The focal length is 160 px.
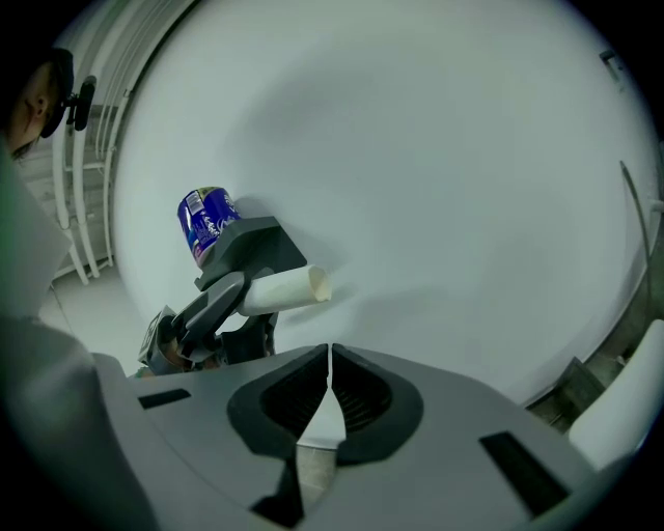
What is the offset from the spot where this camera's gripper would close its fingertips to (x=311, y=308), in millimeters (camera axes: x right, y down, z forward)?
(-31, 27, 180)

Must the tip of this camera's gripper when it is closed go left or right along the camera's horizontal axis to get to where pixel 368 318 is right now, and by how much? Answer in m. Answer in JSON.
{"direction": "right", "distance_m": 0.071}

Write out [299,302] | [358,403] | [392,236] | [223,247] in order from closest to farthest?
[358,403]
[299,302]
[223,247]
[392,236]

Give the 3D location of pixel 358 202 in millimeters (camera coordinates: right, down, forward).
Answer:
(36, -88, 208)

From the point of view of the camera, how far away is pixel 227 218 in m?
0.20

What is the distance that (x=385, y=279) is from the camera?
0.23 metres

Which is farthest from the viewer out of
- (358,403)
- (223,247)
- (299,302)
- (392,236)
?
(392,236)

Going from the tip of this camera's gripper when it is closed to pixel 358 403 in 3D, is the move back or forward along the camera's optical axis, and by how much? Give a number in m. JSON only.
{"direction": "back", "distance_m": 0.030}

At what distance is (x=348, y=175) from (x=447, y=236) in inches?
6.44

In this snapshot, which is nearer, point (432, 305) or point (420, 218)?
point (420, 218)

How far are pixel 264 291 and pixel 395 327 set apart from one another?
22.6cm

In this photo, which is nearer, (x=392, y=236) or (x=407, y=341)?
(x=392, y=236)

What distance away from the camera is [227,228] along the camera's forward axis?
6.55 inches

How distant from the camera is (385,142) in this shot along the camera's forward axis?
172 mm

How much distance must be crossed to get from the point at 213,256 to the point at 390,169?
268mm

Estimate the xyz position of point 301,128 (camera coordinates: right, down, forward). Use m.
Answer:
(-0.047, -0.209, 0.190)

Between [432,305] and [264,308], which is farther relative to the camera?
[432,305]

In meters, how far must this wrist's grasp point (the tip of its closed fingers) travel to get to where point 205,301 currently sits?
0.13

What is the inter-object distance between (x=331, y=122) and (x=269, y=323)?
282 millimetres

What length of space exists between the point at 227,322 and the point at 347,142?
50.2cm

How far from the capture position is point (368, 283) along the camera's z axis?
0.24 meters

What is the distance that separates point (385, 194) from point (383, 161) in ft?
0.15

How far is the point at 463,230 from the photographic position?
18.0 cm

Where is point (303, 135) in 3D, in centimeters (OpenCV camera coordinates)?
(-4.3, -19.6, 19.4)

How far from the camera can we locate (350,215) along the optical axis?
216 mm

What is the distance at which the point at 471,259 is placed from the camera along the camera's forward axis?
187 mm

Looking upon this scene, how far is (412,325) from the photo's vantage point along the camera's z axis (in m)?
0.24
